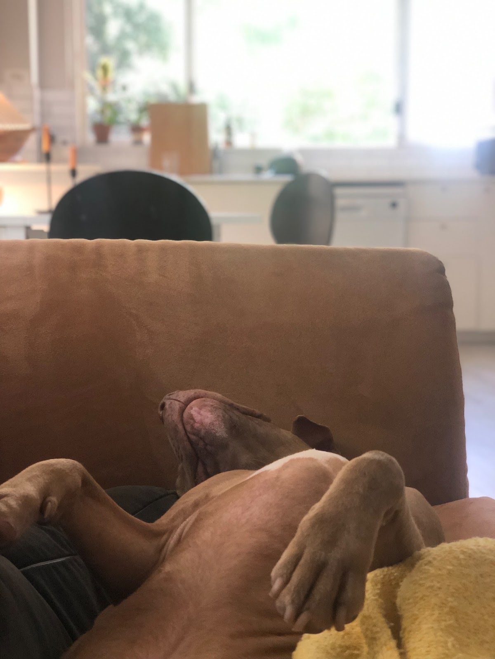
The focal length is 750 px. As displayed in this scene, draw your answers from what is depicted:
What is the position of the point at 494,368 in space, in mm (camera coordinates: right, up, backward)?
(1383, -216, -4215)

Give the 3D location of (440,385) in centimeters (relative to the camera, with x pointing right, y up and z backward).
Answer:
(30, -9, -119)

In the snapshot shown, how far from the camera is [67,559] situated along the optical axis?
87cm

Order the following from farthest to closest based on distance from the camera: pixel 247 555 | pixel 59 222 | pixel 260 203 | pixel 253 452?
pixel 260 203
pixel 59 222
pixel 253 452
pixel 247 555

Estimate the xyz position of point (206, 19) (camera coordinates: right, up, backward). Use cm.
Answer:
(-29, 220, -536)

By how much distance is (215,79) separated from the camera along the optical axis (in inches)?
215

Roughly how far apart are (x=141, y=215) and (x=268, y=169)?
334 centimetres

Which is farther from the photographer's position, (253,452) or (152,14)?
(152,14)

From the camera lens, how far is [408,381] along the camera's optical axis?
1.17 m

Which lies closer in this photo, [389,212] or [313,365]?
[313,365]

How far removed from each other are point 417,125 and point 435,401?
15.6 feet

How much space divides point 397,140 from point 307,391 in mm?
4747

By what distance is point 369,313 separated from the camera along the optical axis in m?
1.19

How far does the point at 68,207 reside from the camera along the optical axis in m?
2.01

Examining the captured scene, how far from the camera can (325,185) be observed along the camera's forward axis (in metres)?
3.08

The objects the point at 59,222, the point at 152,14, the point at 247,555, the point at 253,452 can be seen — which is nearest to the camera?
the point at 247,555

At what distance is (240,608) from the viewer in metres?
0.75

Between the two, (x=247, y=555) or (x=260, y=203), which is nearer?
(x=247, y=555)

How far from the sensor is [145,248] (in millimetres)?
1218

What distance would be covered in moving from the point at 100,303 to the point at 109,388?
0.13m

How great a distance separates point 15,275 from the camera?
3.73ft

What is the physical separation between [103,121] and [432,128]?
239 cm

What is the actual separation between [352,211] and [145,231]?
3089 mm
